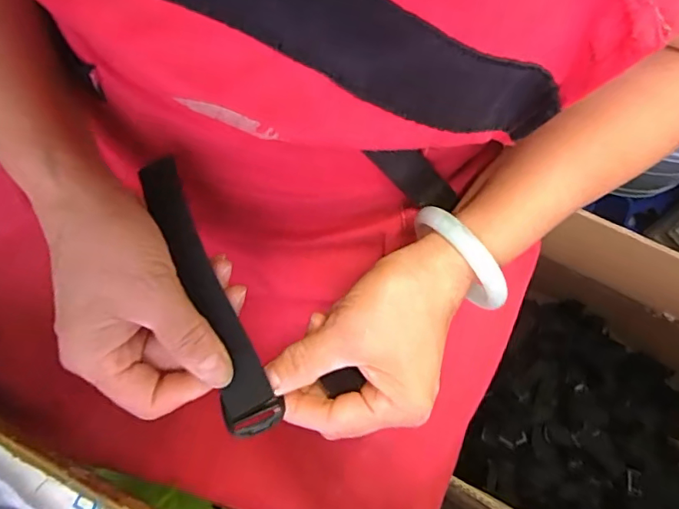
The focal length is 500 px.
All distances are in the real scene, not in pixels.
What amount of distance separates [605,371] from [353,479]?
67.0 centimetres

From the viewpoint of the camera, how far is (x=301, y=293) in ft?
1.224

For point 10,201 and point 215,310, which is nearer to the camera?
point 215,310

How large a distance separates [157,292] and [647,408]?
0.910m

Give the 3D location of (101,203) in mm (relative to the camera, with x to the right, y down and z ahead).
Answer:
(-112, -25, 234)

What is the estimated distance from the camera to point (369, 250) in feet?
1.144

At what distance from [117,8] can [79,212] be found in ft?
0.308

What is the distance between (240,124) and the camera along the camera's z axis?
0.719 feet

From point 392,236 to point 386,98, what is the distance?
0.134 metres

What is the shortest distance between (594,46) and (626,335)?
0.911 m

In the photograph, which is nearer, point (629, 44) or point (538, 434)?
point (629, 44)

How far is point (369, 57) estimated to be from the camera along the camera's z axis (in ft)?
0.663

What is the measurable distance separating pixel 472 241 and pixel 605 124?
0.098 m

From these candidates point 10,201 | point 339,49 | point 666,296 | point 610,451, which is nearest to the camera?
point 339,49

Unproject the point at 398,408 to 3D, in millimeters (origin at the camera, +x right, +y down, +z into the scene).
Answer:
(29, 75, 258)

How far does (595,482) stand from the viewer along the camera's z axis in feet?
2.699

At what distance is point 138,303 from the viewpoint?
237 mm

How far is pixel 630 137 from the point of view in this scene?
0.275 meters

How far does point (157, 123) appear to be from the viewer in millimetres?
284

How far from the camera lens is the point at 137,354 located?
0.257 m

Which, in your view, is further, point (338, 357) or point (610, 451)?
point (610, 451)

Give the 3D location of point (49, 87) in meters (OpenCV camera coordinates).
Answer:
(-0.162, -0.094, 0.271)

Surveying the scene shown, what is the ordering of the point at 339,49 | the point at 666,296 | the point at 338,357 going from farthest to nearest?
the point at 666,296, the point at 338,357, the point at 339,49
